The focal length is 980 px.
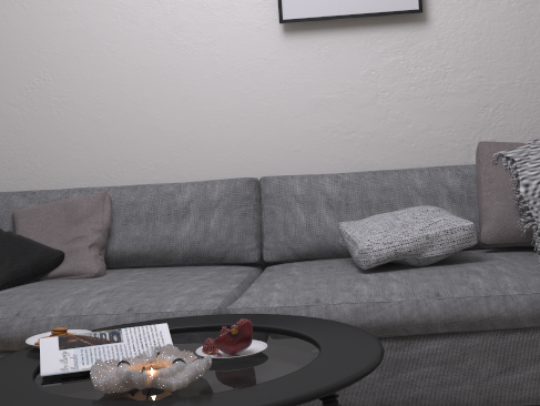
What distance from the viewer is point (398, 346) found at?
9.45 ft

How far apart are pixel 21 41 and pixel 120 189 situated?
845 mm

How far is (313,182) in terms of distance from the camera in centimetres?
372

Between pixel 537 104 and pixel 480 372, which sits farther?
pixel 537 104

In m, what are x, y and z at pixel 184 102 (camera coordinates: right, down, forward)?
(-0.35, -0.42, 4.07)

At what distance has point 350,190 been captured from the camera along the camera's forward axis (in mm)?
3680

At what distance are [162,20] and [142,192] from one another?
759mm

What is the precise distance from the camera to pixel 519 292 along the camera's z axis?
2834 mm

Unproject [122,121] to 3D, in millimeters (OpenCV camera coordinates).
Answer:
(-617, -342, 4116)

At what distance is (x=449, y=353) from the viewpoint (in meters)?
2.86

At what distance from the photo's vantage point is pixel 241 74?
4.03m

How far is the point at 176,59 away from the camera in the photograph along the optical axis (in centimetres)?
406

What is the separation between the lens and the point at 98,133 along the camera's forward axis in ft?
13.6

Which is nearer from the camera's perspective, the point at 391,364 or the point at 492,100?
the point at 391,364

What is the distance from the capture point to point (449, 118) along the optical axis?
12.9 ft

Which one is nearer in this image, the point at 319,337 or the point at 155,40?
the point at 319,337

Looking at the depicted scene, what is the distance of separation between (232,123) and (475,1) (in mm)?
1103

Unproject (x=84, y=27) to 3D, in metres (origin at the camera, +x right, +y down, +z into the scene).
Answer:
(-0.78, -0.74, 4.10)

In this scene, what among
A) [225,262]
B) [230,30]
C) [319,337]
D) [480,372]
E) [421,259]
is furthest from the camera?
[230,30]

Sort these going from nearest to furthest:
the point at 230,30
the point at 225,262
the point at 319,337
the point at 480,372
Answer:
the point at 319,337, the point at 480,372, the point at 225,262, the point at 230,30

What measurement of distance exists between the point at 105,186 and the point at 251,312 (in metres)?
1.16

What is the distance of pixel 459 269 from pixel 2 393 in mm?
1524

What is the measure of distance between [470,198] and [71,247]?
1467 mm
